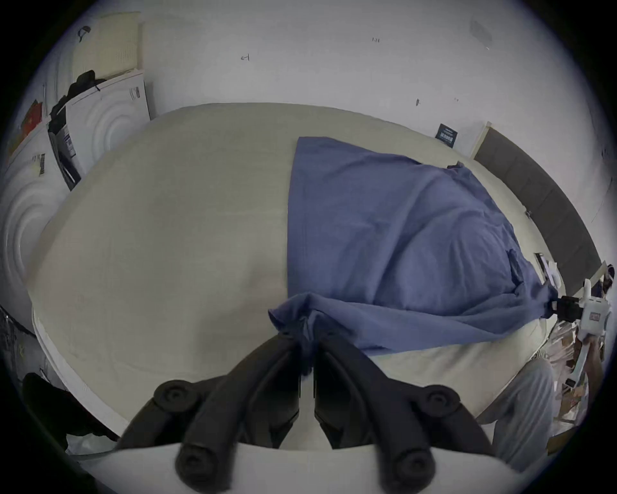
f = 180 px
| pixel (x=359, y=124) depth | 583 millimeters |
| pixel (x=261, y=92) z-depth | 721 millimeters |
| pixel (x=210, y=190) distance from viewpoint | 232 millimeters |
